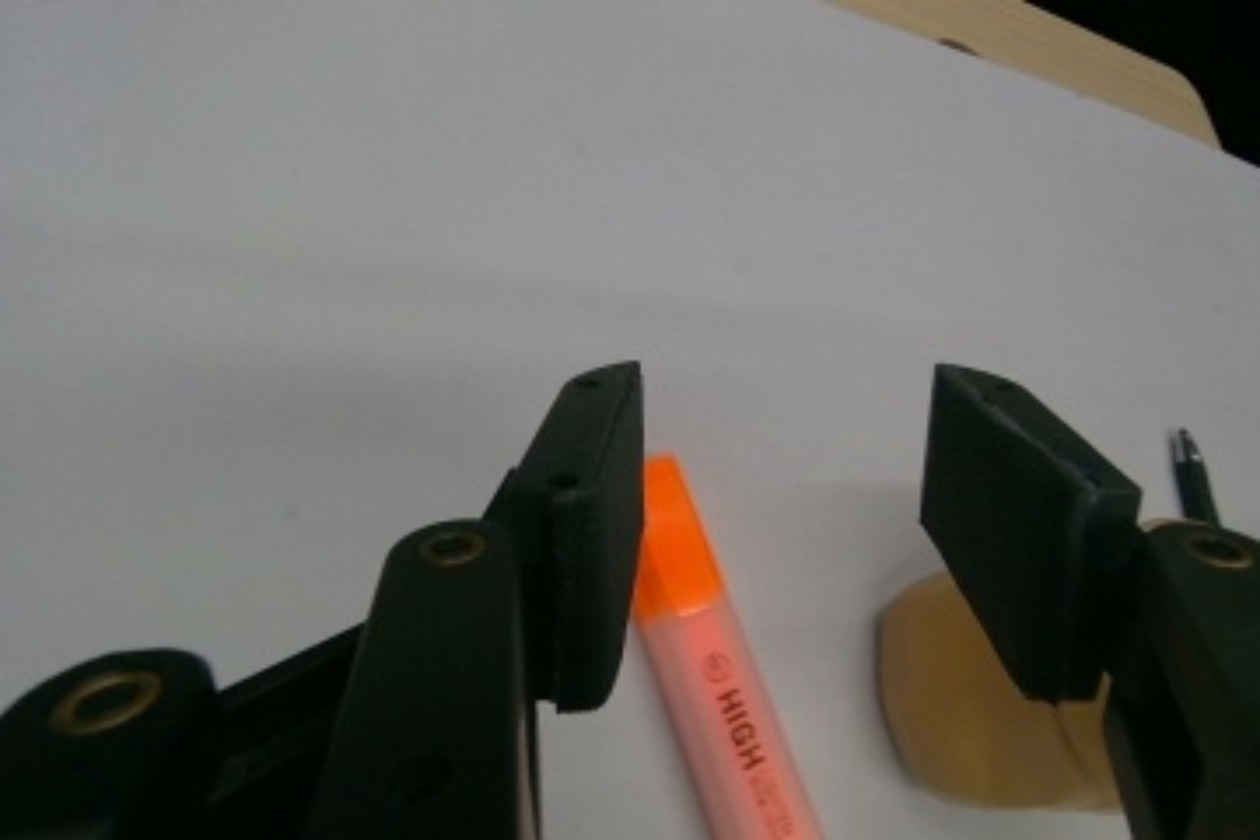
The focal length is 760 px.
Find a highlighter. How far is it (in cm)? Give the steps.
Location: (733, 743)
Edge pixels: (655, 678), (743, 644)
Apparent span = sqrt((743 - 655)^2 + (678 - 644)^2) = 94 px
Real span: about 2.4 cm
Distance from the camera = focal length * real span / apparent span = 760 * 2.4 / 94 = 19.4 cm
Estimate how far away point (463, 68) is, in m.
0.236
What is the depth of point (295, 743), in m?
0.065
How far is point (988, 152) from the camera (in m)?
0.352
